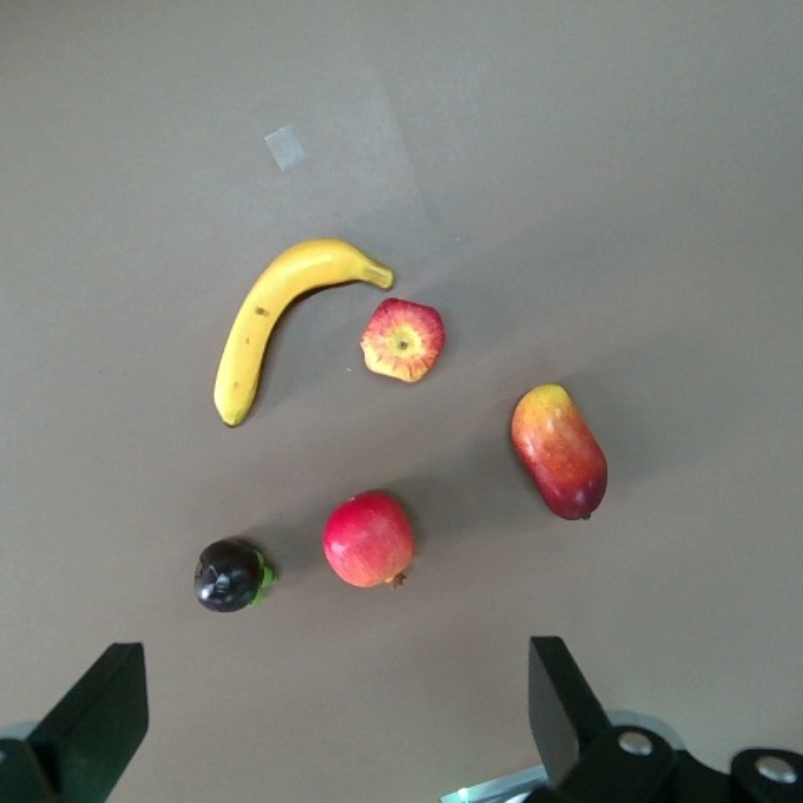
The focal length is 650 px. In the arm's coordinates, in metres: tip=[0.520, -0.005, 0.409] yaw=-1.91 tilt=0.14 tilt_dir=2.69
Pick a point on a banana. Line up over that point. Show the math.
Banana: at (317, 263)
Going straight down, the gripper lands at: (378, 374)
Error right in the image ≈ -0.046 m
Error up in the image ≈ 0.096 m
Image right, in the arm's axes = (cos(yaw), sin(yaw)) = (cos(-1.91), sin(-1.91)) = (-0.333, -0.943)
Image up, in the arm's axes = (-sin(yaw), cos(yaw)) = (0.943, -0.333)
Move = error right · image right + error up · image up = -0.046 · (-0.333, -0.943) + 0.096 · (0.943, -0.333) = (0.106, 0.011) m
Target = tip + move = (0.520, -0.005) + (0.106, 0.011) = (0.626, 0.006) m
Distance to move = √(0.106² + 0.011²) = 0.107 m
Lined up already (within 0.02 m)? 0.107 ≥ 0.02, so no
